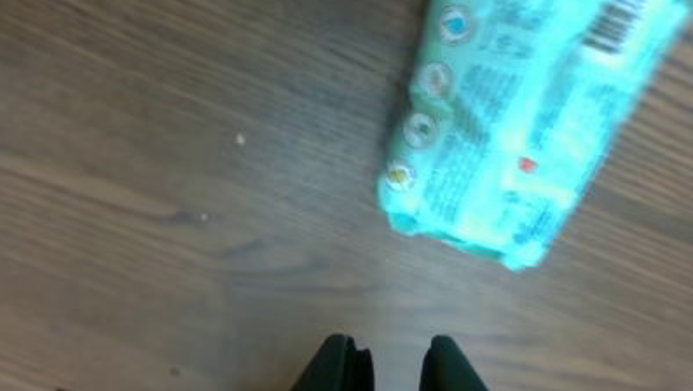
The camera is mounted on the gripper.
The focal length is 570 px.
Of the two, point x=243, y=227 and point x=679, y=189, which one is farther back?

Point x=243, y=227.

